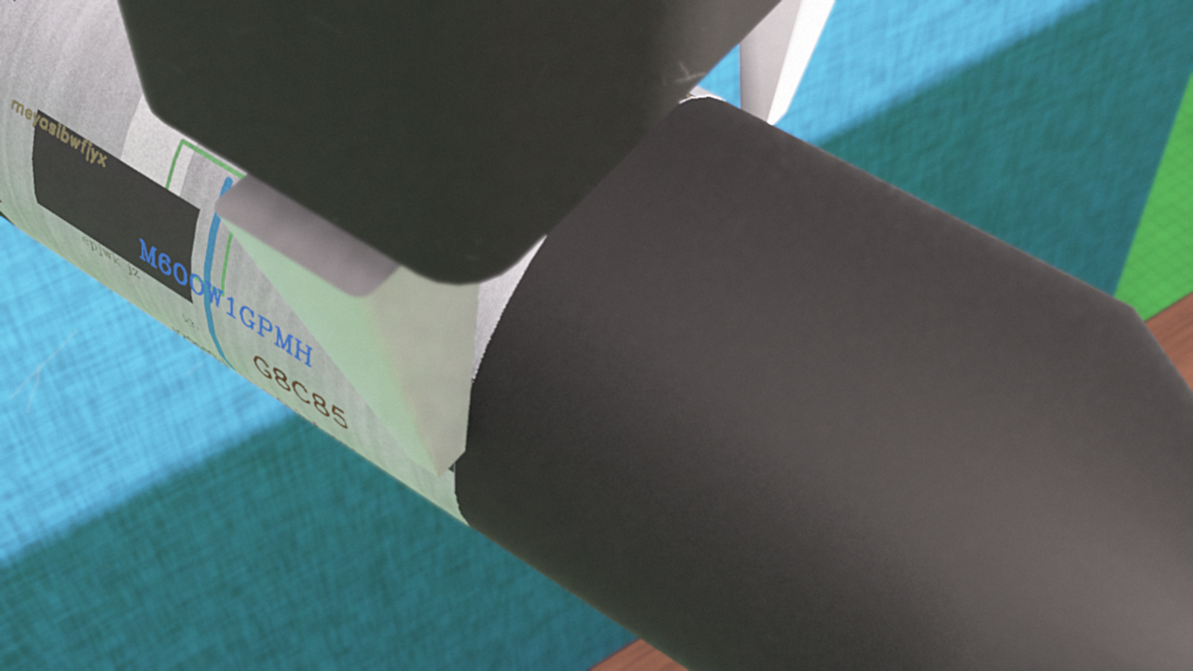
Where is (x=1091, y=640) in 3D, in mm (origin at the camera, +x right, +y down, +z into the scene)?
(69, 42, 224)

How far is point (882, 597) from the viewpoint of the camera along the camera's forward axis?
0.739 ft

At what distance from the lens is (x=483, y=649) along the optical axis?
1.146 meters

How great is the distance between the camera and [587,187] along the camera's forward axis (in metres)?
0.183

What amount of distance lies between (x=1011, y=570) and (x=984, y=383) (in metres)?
0.026

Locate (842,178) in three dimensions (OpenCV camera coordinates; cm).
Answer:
(3.9, -2.5, 25.8)

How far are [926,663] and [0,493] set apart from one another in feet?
2.064

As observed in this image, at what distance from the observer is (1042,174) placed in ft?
3.880

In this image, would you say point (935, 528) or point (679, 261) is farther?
point (679, 261)

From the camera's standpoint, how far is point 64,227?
0.976 ft

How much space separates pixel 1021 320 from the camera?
23.5 cm

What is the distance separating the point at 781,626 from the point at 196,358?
0.590 m

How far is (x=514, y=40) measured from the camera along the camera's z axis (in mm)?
152

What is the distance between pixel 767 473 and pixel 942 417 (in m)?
0.026

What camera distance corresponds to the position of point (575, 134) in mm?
174

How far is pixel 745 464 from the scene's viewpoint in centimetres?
23.3

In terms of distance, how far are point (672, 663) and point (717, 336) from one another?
379 millimetres

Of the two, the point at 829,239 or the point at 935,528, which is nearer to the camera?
the point at 935,528

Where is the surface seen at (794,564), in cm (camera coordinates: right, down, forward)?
(2.8, 3.3, 23.1)

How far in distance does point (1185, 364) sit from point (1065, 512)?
497 mm
